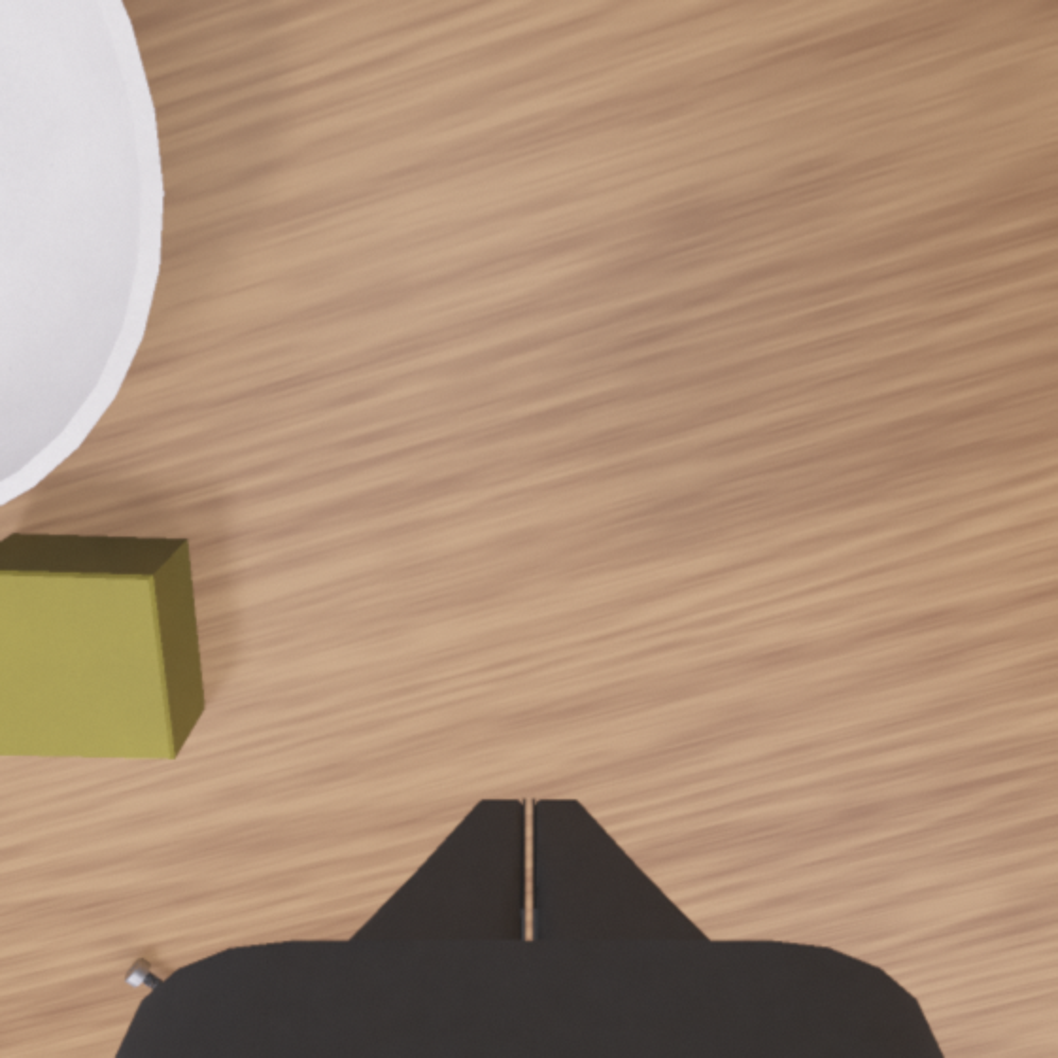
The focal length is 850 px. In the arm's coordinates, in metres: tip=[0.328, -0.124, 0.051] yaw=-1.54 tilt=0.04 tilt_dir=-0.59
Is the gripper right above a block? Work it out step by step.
Block: pixel (97, 647)
Going straight down, the gripper lands at: (523, 665)
Gap right in the image ~ -0.078 m
Gap up in the image ~ 0.015 m
Image right, in the arm's axes = (cos(yaw), sin(yaw)) = (cos(-1.54), sin(-1.54)) = (0.031, -1.000)
Image up, in the arm's axes = (-sin(yaw), cos(yaw)) = (1.000, 0.031)
Move = gap right * image right + gap up * image up = -0.078 * (0.031, -1.000) + 0.015 * (1.000, 0.031) = (0.013, 0.078) m
Target = tip + move = (0.328, -0.124) + (0.013, 0.078) = (0.341, -0.046) m
Distance to move = sqrt(0.013**2 + 0.078**2) = 0.079 m
Lined up (within 0.02 m)? 0.079 >= 0.02, so no
